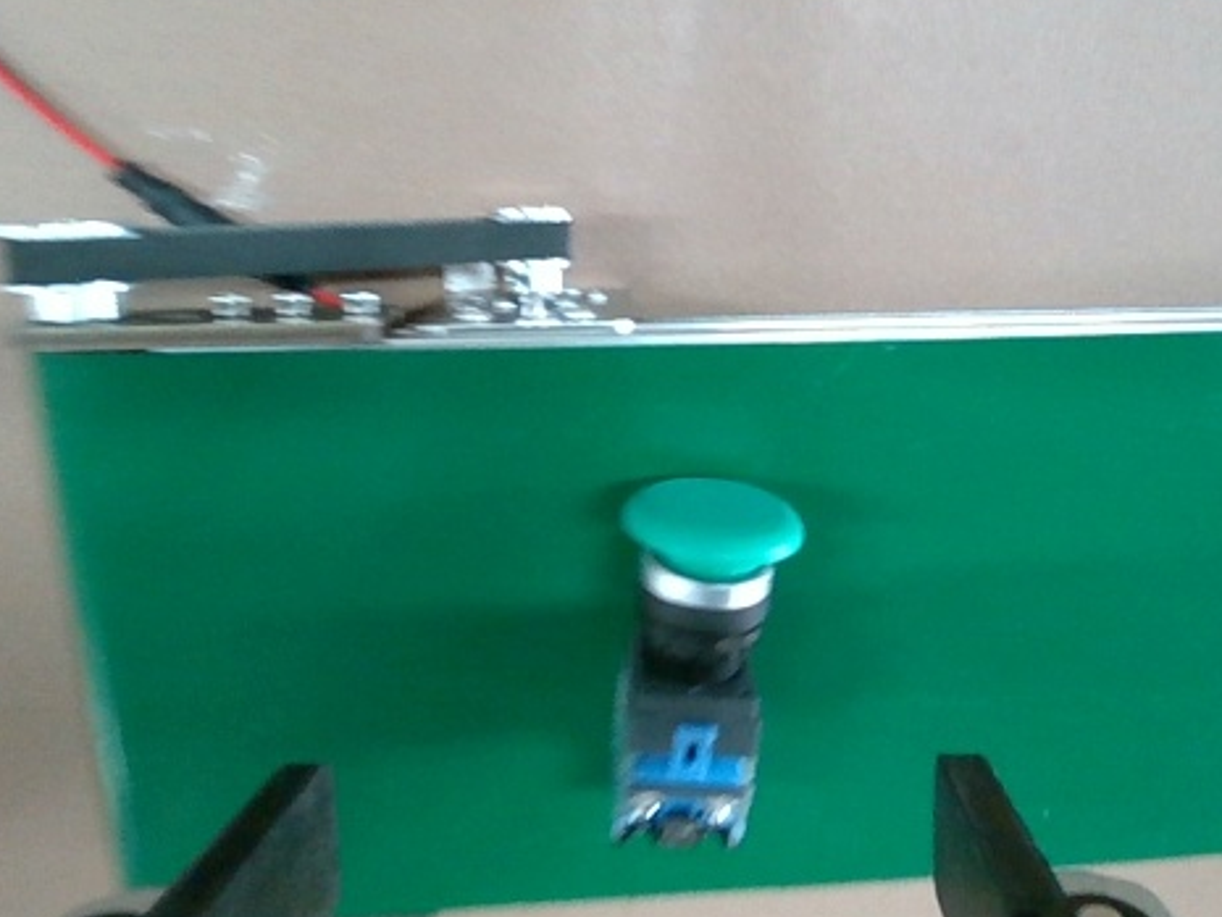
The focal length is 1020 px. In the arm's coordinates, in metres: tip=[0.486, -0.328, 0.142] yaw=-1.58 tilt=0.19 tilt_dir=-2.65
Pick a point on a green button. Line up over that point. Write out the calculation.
Green button: at (710, 529)
Where the gripper would land: (628, 576)
Offset right in the picture ≈ 0.019 m
Offset up in the picture ≈ 0.016 m
Picture right, in the arm's axes = (cos(yaw), sin(yaw)) = (cos(-1.58), sin(-1.58)) = (-0.009, -1.000)
Picture up, in the arm's axes = (-sin(yaw), cos(yaw)) = (1.000, -0.009)
Move = offset right * picture right + offset up * picture up = 0.019 * (-0.009, -1.000) + 0.016 * (1.000, -0.009) = (0.016, -0.019) m
Target = tip + move = (0.486, -0.328) + (0.016, -0.019) = (0.502, -0.347) m
Distance to move = sqrt(0.016^2 + (-0.019)^2) = 0.025 m
Lined up already (within 0.02 m)? 0.025 >= 0.02, so no
